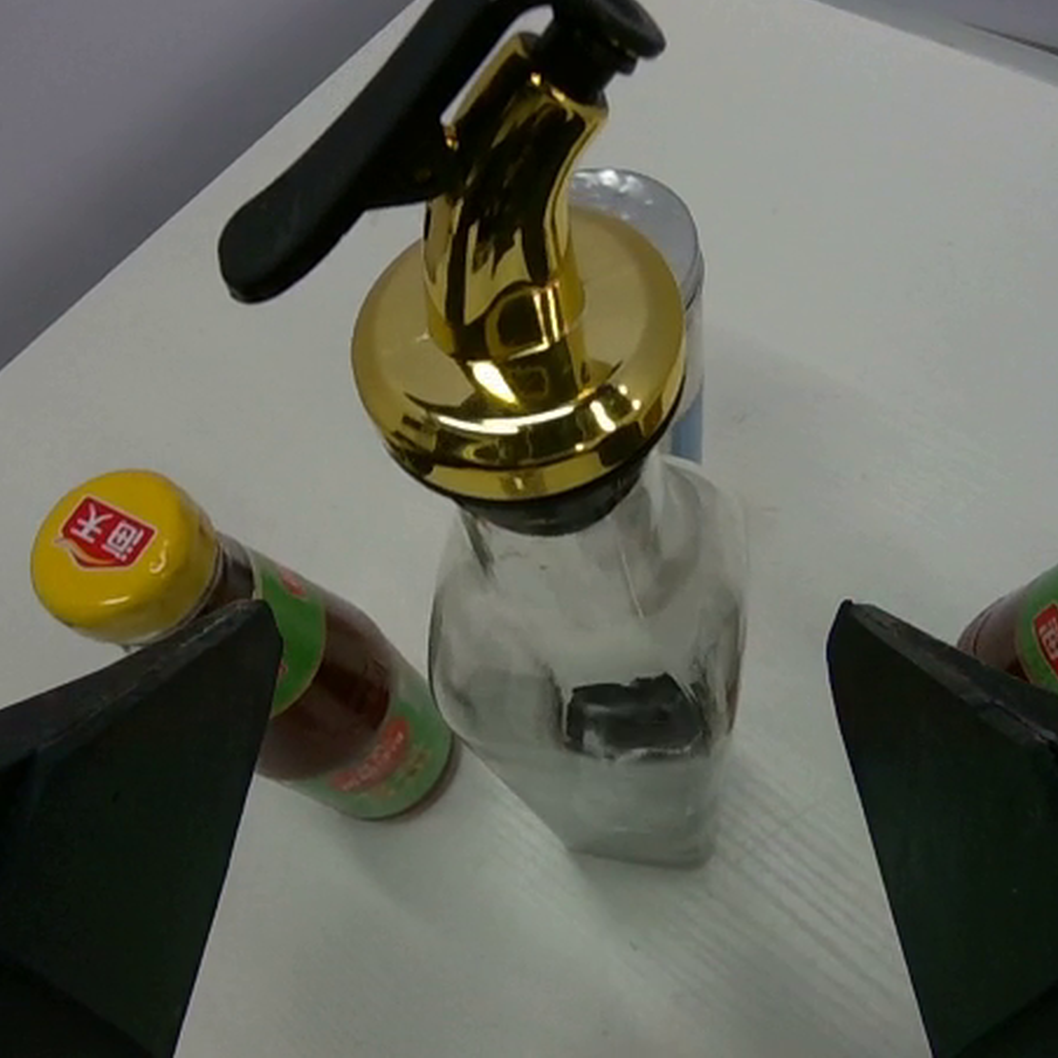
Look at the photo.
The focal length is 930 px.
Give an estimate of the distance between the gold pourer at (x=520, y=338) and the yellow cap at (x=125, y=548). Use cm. about 11.3 centimeters
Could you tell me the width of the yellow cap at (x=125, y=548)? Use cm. about 3.3 centimeters
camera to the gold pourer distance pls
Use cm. about 8.7 centimeters
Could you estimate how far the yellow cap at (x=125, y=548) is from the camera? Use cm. about 16.9 centimeters
